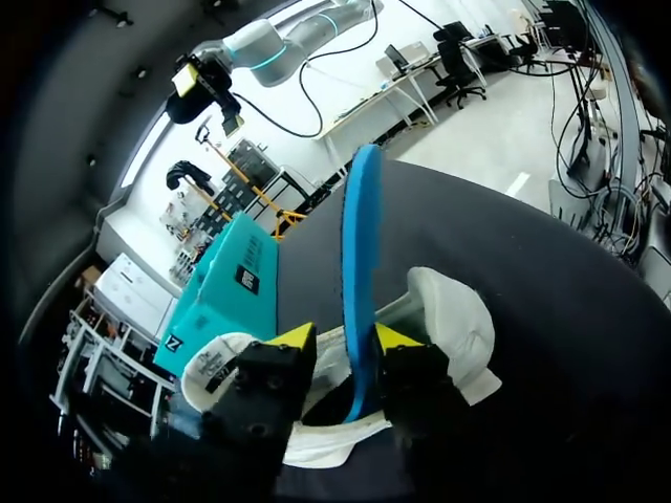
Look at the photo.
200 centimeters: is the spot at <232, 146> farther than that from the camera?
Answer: Yes
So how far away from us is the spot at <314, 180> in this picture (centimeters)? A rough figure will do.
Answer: 305 centimeters
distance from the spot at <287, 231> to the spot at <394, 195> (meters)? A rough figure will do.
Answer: 2.82 meters
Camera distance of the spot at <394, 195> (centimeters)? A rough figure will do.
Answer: 41 centimeters
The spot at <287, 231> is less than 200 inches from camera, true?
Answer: Yes
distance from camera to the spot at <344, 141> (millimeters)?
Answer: 2882 millimeters
